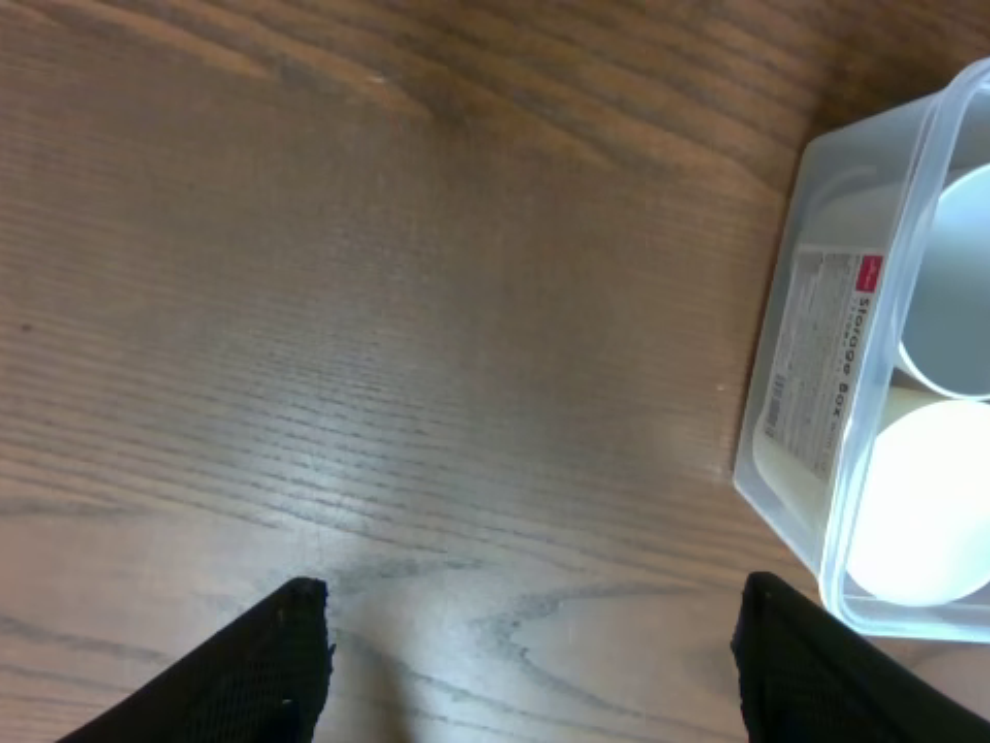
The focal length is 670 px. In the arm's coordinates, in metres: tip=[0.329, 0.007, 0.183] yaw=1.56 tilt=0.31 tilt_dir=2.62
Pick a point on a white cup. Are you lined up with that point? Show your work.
White cup: pixel (951, 494)
Going straight down, the gripper lands at: (445, 365)
Offset right in the image ≈ 0.168 m
Offset up in the image ≈ -0.031 m
Image right, in the arm's axes = (cos(yaw), sin(yaw)) = (cos(1.56), sin(1.56)) = (0.011, 1.000)
Image up, in the arm's axes = (-sin(yaw), cos(yaw)) = (-1.000, 0.011)
Move = offset right × image right + offset up × image up = 0.168 × (0.011, 1.000) + (-0.031) × (-1.000, 0.011) = (0.033, 0.168) m
Goal = tip + move = (0.329, 0.007) + (0.033, 0.168) = (0.362, 0.175) m
Distance to move = √(0.033² + 0.168²) = 0.171 m
Lined up (within 0.02 m)? 0.171 ≥ 0.02, so no
